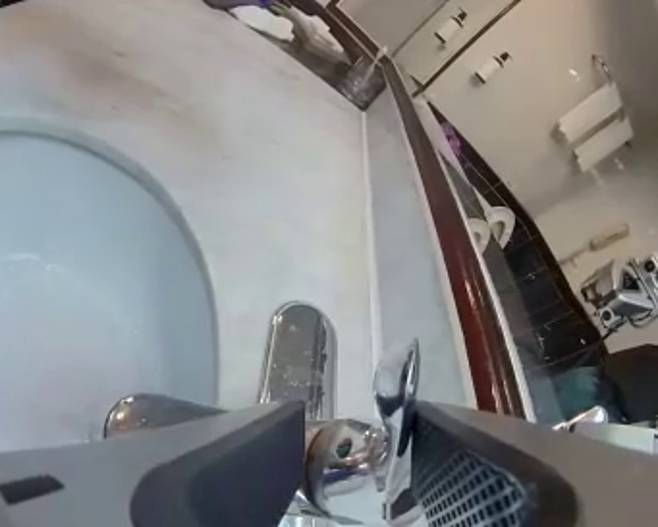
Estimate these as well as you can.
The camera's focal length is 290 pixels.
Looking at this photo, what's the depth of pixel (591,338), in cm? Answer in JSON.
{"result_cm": 154.6}
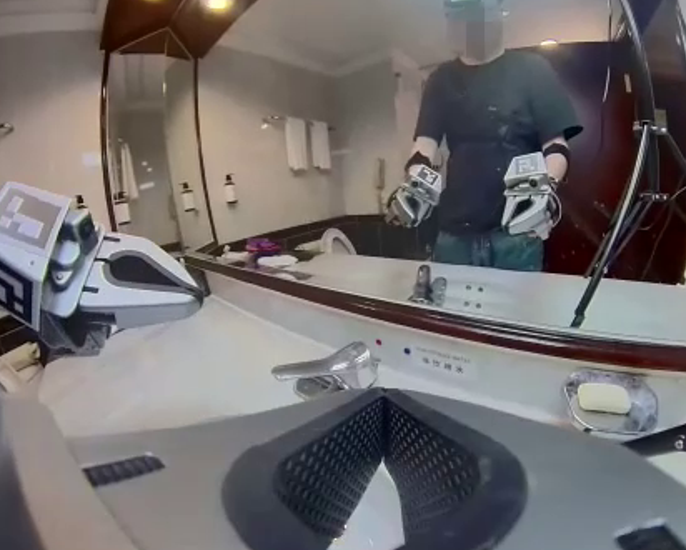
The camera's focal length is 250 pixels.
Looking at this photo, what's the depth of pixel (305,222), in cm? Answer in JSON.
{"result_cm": 186.3}
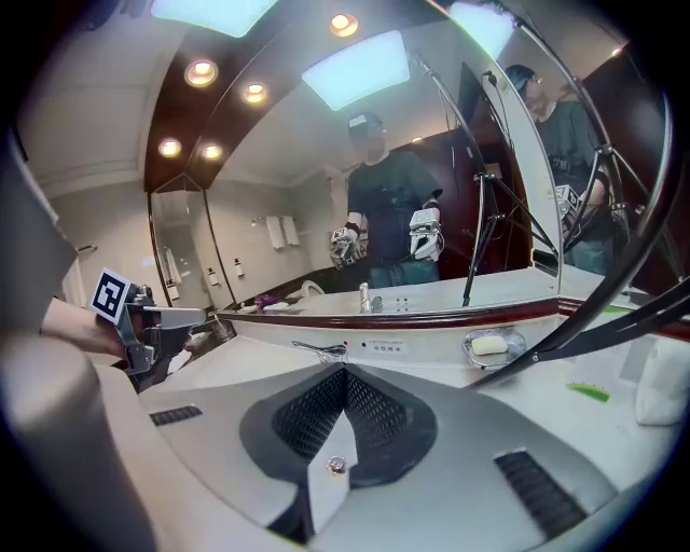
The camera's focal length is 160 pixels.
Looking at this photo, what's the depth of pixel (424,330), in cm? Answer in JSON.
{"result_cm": 29.5}
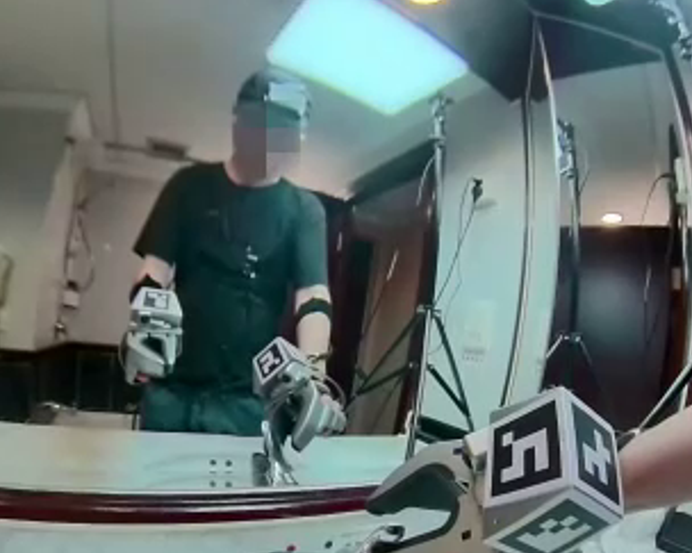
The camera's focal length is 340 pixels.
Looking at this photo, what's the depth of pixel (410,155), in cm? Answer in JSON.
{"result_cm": 200.6}
